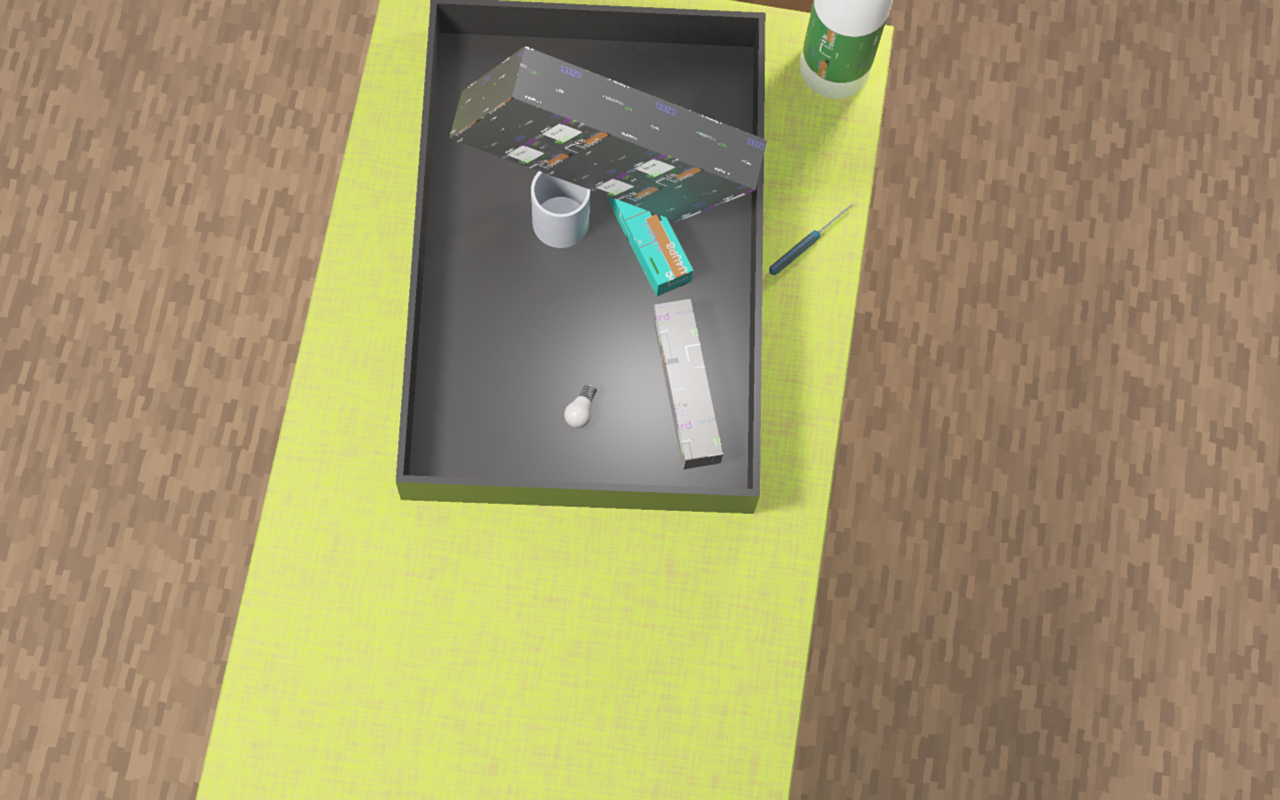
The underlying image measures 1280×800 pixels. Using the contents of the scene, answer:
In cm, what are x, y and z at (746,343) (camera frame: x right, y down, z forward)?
(12.4, -6.6, 232.6)

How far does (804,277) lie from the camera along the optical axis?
2.358 metres

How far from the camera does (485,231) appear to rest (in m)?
2.358

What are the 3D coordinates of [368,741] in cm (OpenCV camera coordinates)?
(-29.5, 37.1, 216.8)

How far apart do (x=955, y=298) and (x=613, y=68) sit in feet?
2.785

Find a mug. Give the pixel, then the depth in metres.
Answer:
(559, 211), 2.366 metres

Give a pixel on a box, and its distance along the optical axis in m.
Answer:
[687, 384], 2.266 m

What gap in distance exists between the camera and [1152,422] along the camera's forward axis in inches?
118.37

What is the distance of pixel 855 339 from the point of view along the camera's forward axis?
9.946 feet

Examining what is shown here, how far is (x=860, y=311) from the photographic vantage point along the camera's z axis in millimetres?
3046

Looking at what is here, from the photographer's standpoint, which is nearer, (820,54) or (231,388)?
(820,54)

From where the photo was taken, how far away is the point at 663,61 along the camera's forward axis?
95.98 inches

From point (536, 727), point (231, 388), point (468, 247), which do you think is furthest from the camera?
point (231, 388)

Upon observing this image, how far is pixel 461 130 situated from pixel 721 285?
1.221ft

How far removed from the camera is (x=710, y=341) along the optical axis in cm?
232.5

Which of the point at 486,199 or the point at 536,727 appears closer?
the point at 536,727

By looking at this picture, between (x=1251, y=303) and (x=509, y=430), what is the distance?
53.57 inches

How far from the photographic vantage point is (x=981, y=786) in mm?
2825

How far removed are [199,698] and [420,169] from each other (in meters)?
0.940
